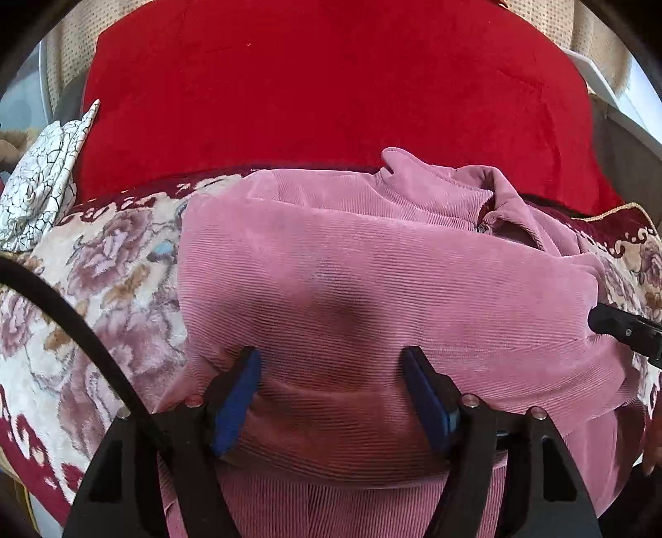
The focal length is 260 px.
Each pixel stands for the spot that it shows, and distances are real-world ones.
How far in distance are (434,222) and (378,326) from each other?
138mm

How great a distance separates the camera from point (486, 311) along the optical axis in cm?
10.5

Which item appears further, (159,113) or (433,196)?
(159,113)

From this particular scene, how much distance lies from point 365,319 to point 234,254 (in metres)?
0.077

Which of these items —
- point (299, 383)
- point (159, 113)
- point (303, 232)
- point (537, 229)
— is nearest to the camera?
point (299, 383)

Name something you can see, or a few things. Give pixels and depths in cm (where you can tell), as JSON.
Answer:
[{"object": "floral blanket", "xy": [103, 290]}, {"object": "pink corduroy jacket", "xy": [372, 290], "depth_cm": 11.6}, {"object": "red cushion", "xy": [331, 82], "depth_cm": 29.8}]

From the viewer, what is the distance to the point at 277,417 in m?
0.097

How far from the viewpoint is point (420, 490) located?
7.8 cm

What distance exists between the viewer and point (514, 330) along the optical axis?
9.9 cm

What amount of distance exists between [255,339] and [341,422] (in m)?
0.054

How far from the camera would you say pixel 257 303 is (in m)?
0.118

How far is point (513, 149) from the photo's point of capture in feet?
1.039

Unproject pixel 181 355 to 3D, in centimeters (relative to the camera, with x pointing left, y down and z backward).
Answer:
(8.5, 4.1, -12.3)

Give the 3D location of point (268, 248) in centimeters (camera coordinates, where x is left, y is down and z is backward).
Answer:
(3.2, -1.9, -13.1)

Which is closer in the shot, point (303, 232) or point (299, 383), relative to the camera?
point (299, 383)

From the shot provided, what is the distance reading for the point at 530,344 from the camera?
9.5cm

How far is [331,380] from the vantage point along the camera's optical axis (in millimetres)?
105

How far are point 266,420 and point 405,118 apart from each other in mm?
408
